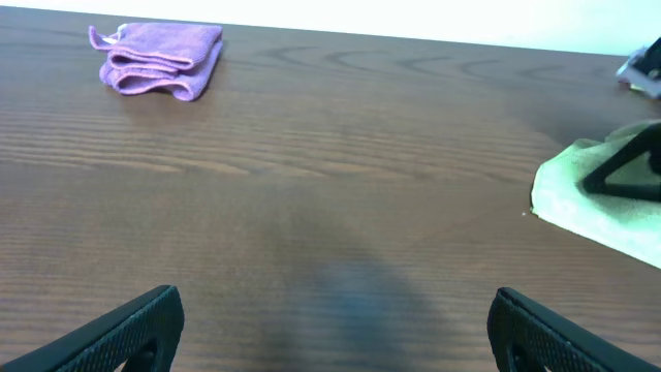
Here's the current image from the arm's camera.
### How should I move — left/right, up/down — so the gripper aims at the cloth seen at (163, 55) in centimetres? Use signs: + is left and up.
18.6, 4.1

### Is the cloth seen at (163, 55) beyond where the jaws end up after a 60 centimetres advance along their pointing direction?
nope

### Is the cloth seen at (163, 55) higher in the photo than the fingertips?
yep

